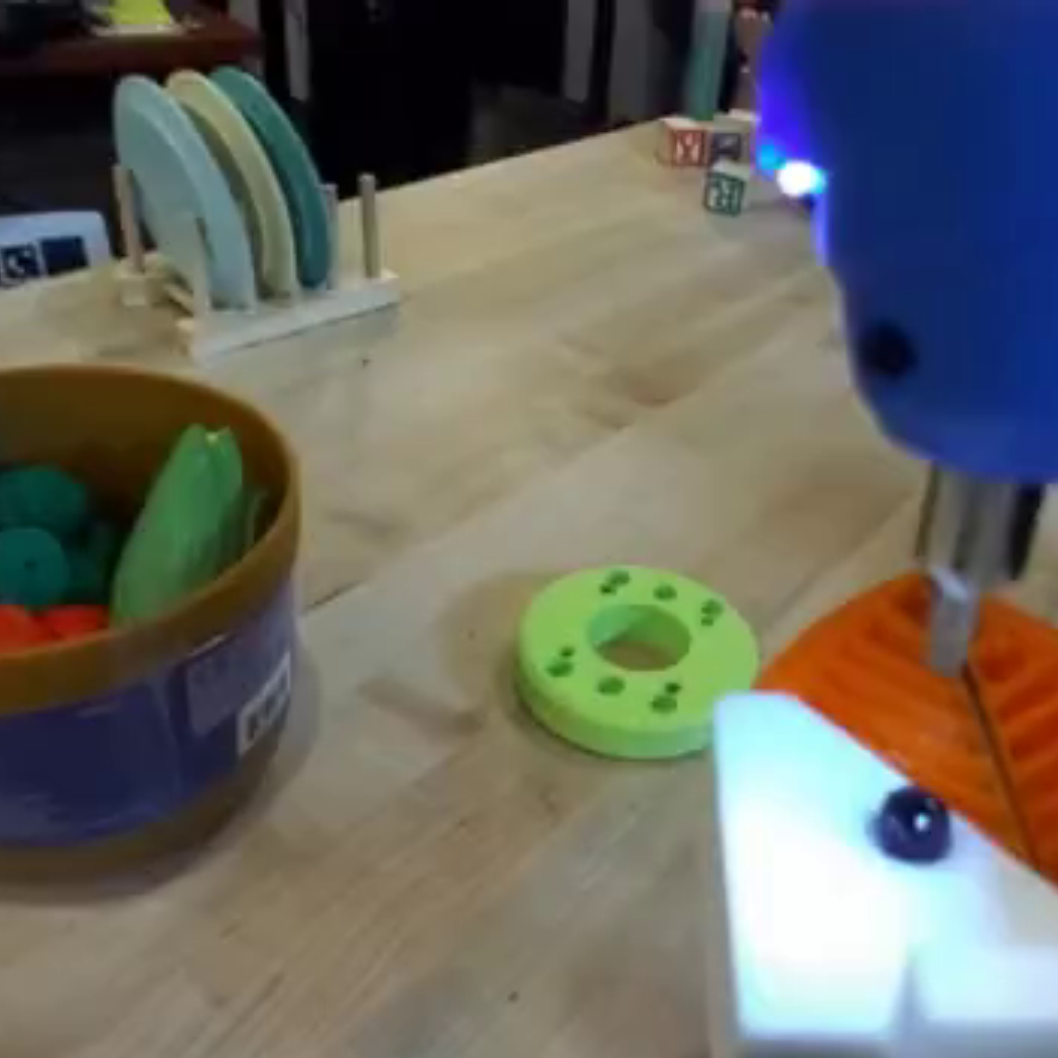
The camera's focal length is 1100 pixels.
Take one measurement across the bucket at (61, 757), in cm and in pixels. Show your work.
Actual size ≈ 15.4 cm
Opposite edges: (7, 373), (7, 875)
Size in pixels = 875 - 373 = 502 px
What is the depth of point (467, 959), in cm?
31.1
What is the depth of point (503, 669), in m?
0.408
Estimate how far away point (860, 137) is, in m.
0.088
